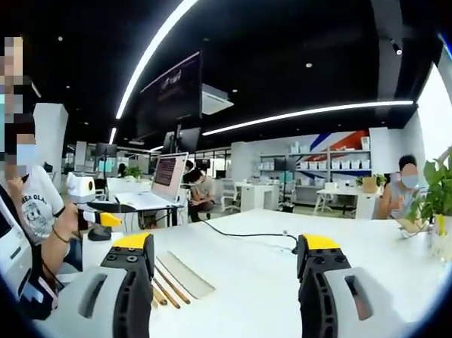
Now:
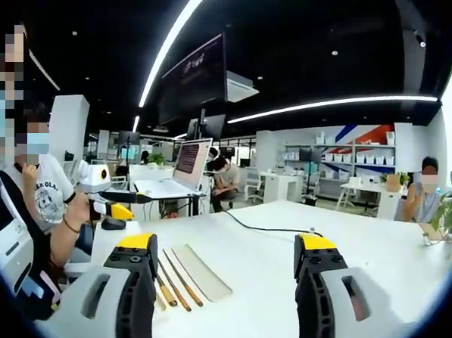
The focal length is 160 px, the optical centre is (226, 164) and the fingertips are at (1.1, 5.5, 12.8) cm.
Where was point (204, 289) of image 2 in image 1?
[189, 288]
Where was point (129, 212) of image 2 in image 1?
[117, 219]
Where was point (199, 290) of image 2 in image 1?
[185, 290]
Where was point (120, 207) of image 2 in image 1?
[108, 215]
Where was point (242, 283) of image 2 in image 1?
[224, 282]
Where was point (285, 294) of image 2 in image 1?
[266, 293]
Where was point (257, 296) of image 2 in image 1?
[239, 293]
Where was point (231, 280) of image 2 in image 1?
[213, 280]
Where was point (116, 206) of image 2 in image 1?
[105, 214]
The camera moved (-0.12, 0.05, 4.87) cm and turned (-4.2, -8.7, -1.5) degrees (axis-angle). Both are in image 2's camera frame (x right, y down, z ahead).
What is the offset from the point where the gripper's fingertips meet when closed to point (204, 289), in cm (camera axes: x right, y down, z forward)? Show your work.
In image 1: (189, 288)
Lens distortion: too large to triangulate
Estimated depth ~ 25.6 cm
Right of the camera ~ -4.7 cm
Down from the camera ~ 26.0 cm
From the fingertips = (right, down, depth) - fingertips = (-4.7, 26.0, 25.6) - (1.1, 5.5, 12.8) = (-5.8, 20.5, 12.8) cm
Between the fingers? no
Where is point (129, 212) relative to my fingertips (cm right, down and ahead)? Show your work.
In image 1: (117, 219)
Lens distortion: too large to triangulate
Estimated depth ~ 26.9 cm
Right of the camera ~ -19.8 cm
Down from the camera ~ 9.6 cm
From the fingertips = (right, down, depth) - fingertips = (-19.8, 9.6, 26.9) - (1.1, 5.5, 12.8) = (-20.9, 4.1, 14.1) cm
Between the fingers? no
